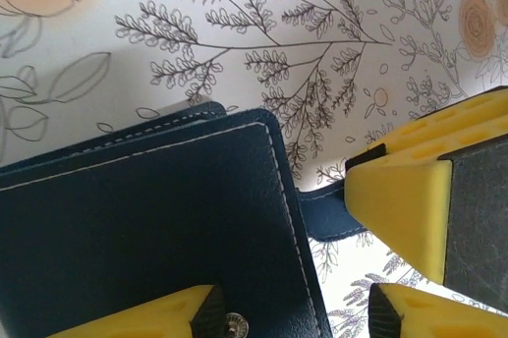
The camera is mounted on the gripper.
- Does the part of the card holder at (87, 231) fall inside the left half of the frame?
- Yes
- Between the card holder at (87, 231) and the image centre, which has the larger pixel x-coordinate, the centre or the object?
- The centre
